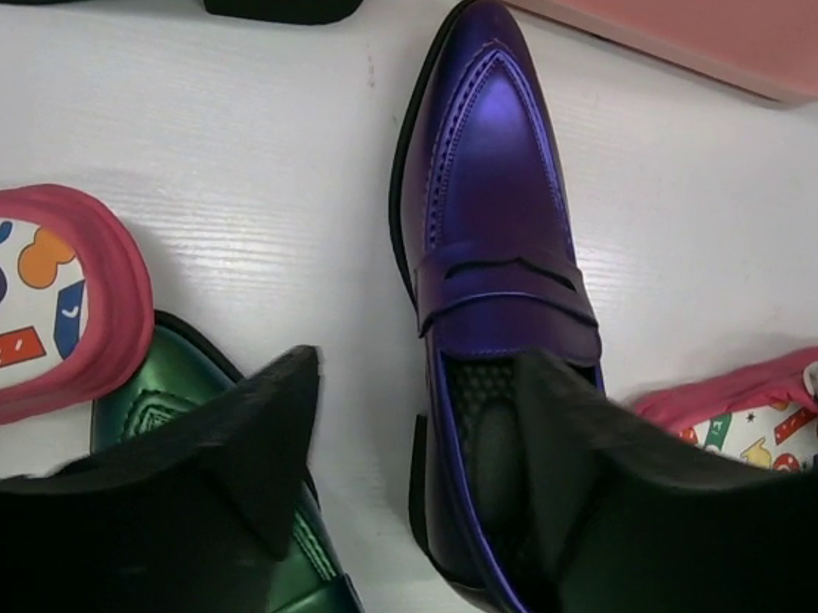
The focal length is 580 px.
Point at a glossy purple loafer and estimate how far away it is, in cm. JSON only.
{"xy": [480, 218], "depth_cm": 26.2}
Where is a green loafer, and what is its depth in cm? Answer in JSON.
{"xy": [312, 597], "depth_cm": 23.7}
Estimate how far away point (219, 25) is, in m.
0.29
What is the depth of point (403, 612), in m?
0.31
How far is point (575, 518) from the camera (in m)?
0.10
